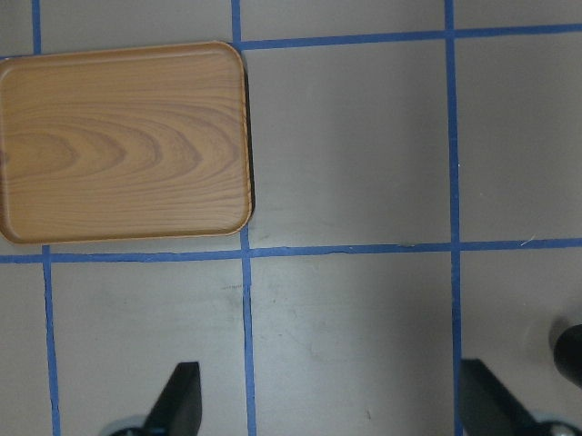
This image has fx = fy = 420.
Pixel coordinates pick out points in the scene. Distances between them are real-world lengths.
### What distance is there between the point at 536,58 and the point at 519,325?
30.2 cm

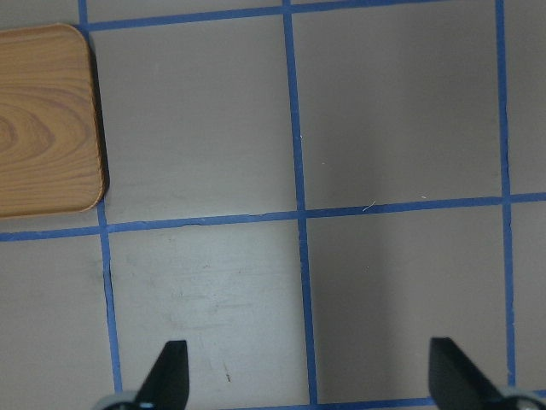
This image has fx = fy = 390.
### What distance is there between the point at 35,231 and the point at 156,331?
19.2 cm

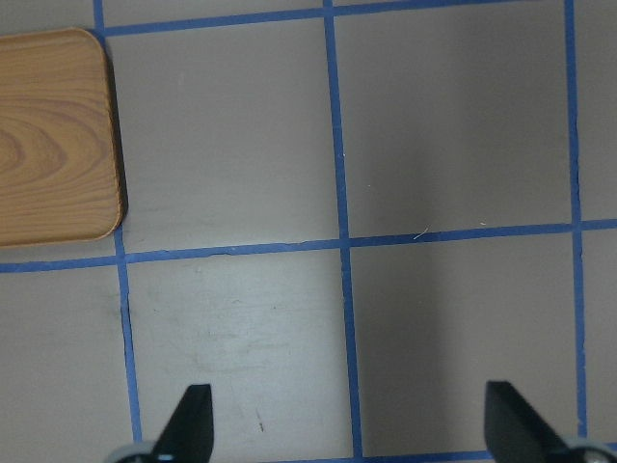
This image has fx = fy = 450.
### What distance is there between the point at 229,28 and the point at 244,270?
25.4 cm

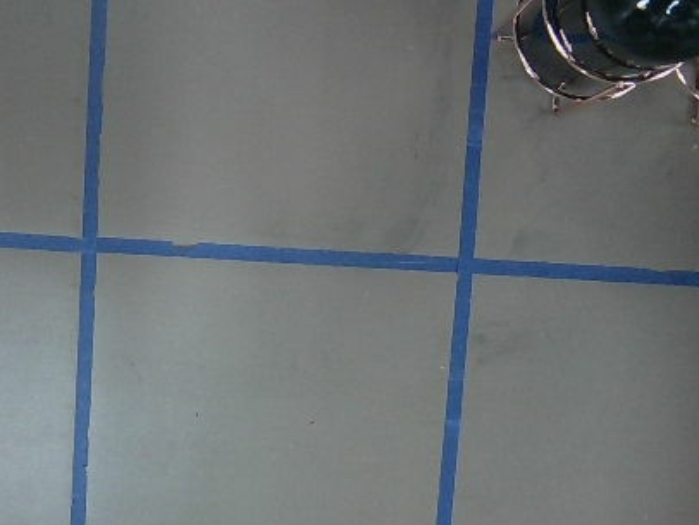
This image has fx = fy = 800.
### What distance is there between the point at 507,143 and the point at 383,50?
9.8 cm

